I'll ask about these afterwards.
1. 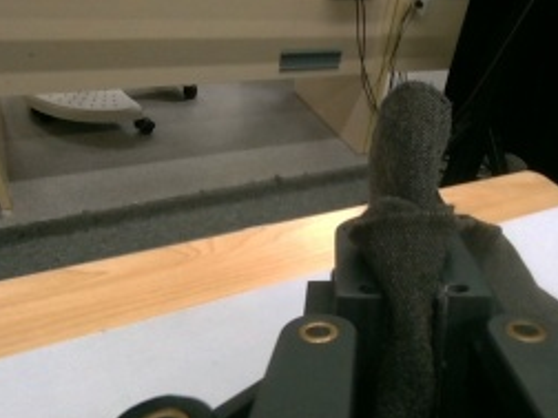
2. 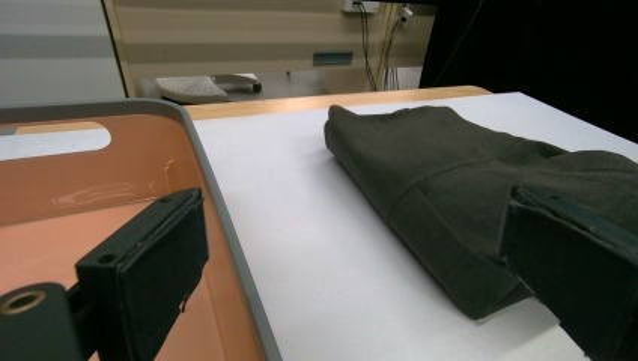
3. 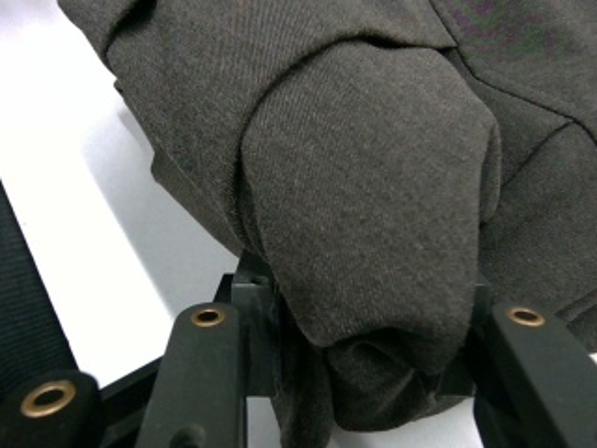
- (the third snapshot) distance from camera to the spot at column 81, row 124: 0.2 m
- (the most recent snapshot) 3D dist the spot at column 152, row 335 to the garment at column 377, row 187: 0.1 m
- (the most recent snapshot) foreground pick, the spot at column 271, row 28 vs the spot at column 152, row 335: the spot at column 271, row 28
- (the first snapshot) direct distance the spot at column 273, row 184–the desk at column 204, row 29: 0.5 m
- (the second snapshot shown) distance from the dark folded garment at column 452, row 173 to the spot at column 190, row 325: 0.2 m
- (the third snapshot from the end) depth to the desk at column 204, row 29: 1.3 m
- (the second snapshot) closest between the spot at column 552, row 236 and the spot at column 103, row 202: the spot at column 552, row 236
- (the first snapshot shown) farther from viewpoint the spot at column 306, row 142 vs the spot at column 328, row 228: the spot at column 306, row 142
